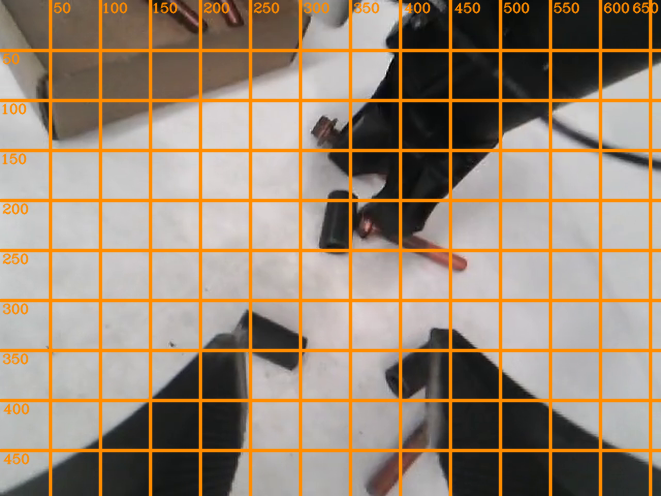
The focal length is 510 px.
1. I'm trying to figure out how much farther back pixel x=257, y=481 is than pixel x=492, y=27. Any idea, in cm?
4.0 cm
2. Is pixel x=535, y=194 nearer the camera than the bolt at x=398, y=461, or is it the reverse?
the bolt at x=398, y=461
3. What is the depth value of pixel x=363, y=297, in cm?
28.8 cm
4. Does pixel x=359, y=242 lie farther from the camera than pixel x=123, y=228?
yes
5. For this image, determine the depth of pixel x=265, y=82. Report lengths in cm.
32.9 cm
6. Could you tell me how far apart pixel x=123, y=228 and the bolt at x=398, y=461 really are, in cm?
18.0 cm
